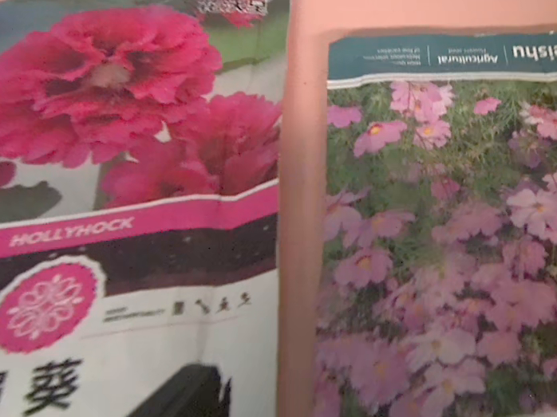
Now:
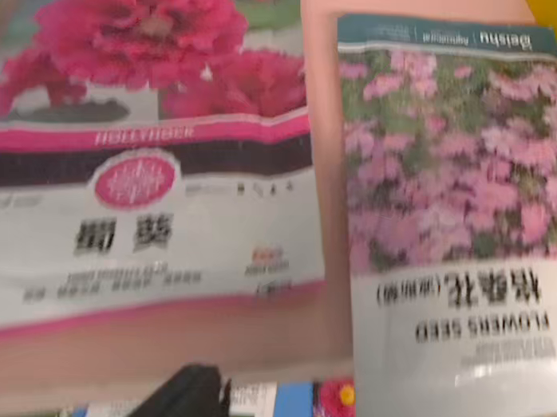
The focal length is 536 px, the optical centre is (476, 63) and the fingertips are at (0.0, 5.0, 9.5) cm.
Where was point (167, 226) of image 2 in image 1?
[73, 374]
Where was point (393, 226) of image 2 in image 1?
[375, 361]
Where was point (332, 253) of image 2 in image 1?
[288, 410]
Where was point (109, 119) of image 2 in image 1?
[32, 214]
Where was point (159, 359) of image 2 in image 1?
out of view
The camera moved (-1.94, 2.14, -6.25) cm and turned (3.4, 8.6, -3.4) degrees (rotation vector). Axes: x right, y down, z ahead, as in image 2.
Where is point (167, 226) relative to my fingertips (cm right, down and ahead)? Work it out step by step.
Same point in image 1: (73, 374)
Lens distortion: small
Without the rotation = (73, 374) rotated by (-3.4, -8.6, 3.4) degrees = (-115, 437)
Shift in x = -115 − 167 = -282 px
Pixels from centre = -115 − 476 = -591 px
Depth = (focal length × move right − pixels from centre × move ahead) / shift = (536 × (-1.94) − (-591) × (-6.25)) / (-282) = (-1039.84 − 3693.75) / (-282) = -4733.59 / (-282) = 16.8 cm
Right of the camera ≈ -9.6 cm
Down from the camera ≈ 4.7 cm
Offset = (right, down, depth) − fingertips = (-9.6, 4.7, 16.8) − (0.0, 5.0, 9.5) = (-9.6, -0.3, 7.3) cm
Between the fingers? no
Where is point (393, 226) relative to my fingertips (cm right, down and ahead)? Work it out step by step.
Same point in image 1: (375, 361)
Lens distortion: small
Without the rotation = (375, 361) rotated by (-3.4, -8.6, 3.4) degrees = (263, 409)
Shift in y = 409 − 226 = 183 px
Pixels from centre = 409 − 63 = 346 px
Depth = (focal length × move down − pixels from centre × move ahead) / shift = (536 × 2.14 − 346 × (-6.25)) / 183 = (1147.04 − (-2162.5)) / 183 = 3309.54 / 183 = 18.1 cm
Right of the camera ≈ -2.8 cm
Down from the camera ≈ 5.1 cm
Offset = (right, down, depth) − fingertips = (-2.8, 5.1, 18.1) − (0.0, 5.0, 9.5) = (-2.8, 0.1, 8.6) cm
Between the fingers? no
